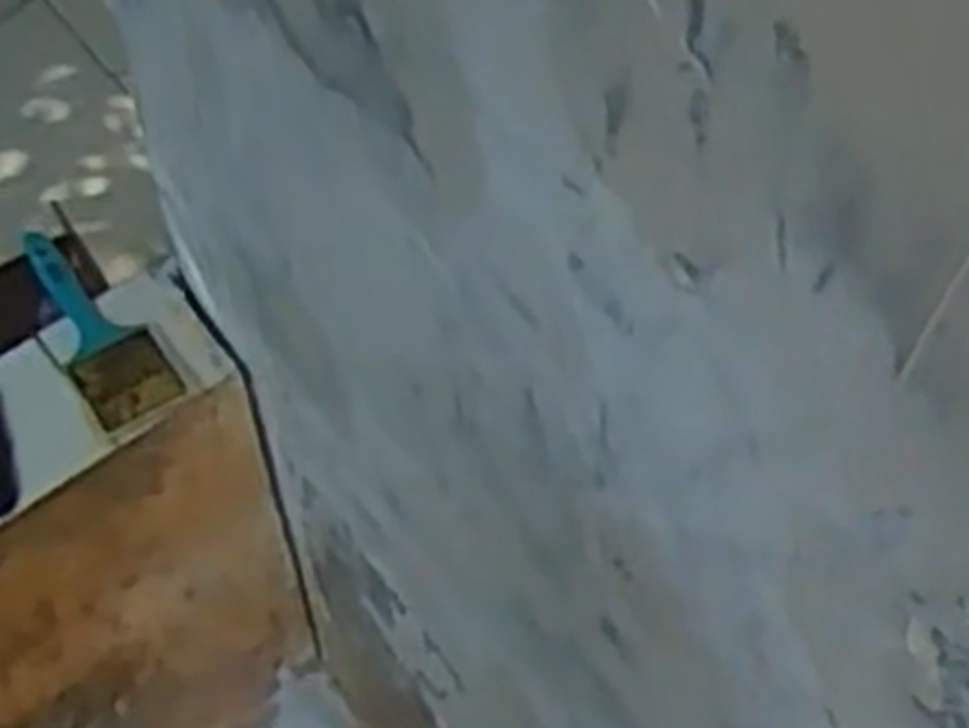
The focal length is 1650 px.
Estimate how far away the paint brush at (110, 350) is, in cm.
123.6
